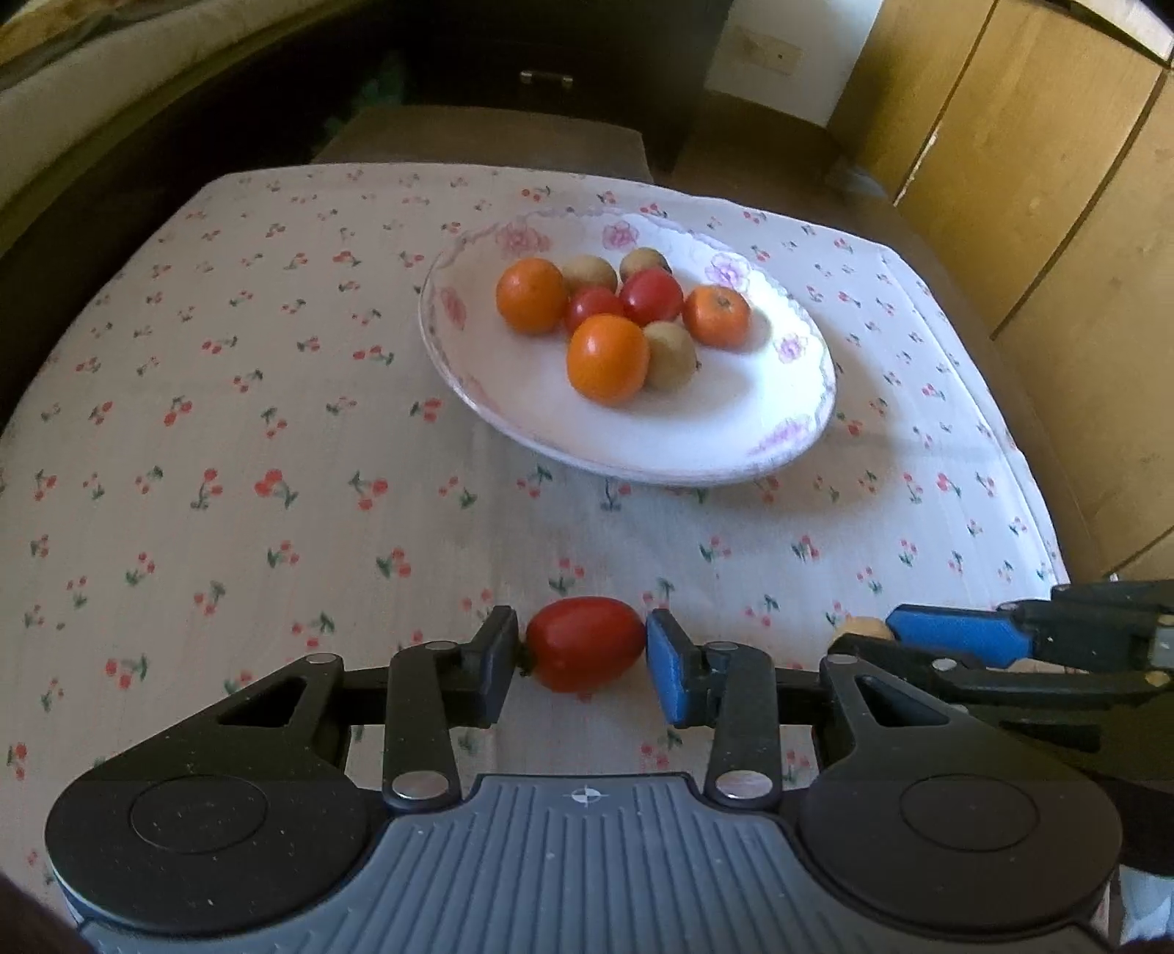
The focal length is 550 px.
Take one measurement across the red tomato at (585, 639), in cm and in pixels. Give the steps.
True span ≈ 2.8 cm
Opposite edges: (585, 596), (585, 694)
Apparent span = 694 - 596 = 98 px
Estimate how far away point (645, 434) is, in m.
0.222
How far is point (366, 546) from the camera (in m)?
0.180
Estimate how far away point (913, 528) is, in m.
0.232
